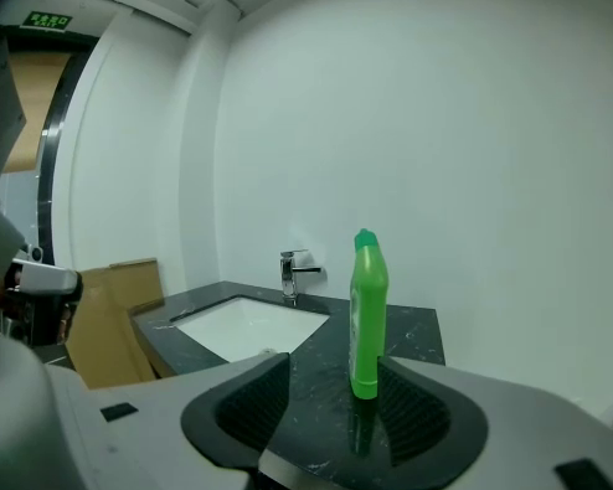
Q: What's the distance to the upright green cleaner bottle from the camera position in centimetres? Leave out the unit. Don't guess: give "None" if it isn't shown.
A: 19.6
Q: Point to a black desk. Don't guess: give "None" if it isn't shown.
A: x=418, y=333
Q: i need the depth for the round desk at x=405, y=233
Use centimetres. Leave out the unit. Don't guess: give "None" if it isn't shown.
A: None
